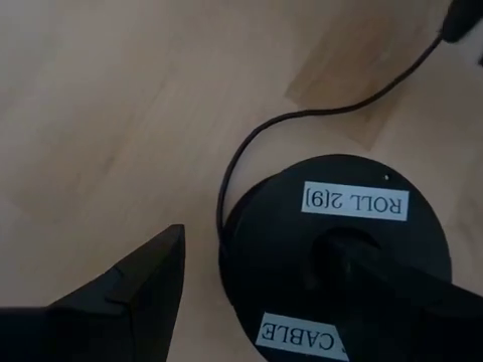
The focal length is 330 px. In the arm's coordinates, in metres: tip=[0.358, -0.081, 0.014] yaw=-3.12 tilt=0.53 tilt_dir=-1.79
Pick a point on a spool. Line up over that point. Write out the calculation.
Spool: at (337, 241)
Going straight down, the gripper lands at: (249, 240)
Error right in the image ≈ 0.020 m
Error up in the image ≈ 0.000 m
Image right, in the arm's axes = (cos(yaw), sin(yaw)) = (cos(-3.12), sin(-3.12)) = (-1.000, -0.022)
Image up, in the arm's axes = (-sin(yaw), cos(yaw)) = (0.022, -1.000)
Move = error right × image right + error up × image up = 0.020 × (-1.000, -0.022) + 0.000 × (0.022, -1.000) = (-0.020, 0.000) m
New position = tip + move = (0.358, -0.081) + (-0.020, 0.000) = (0.338, -0.081) m
Length of the move = √((-0.020)² + 0.000²) = 0.02000 m
Lined up before the move (within 0.02 m)? 0.02000 ≥ 0.02, so no
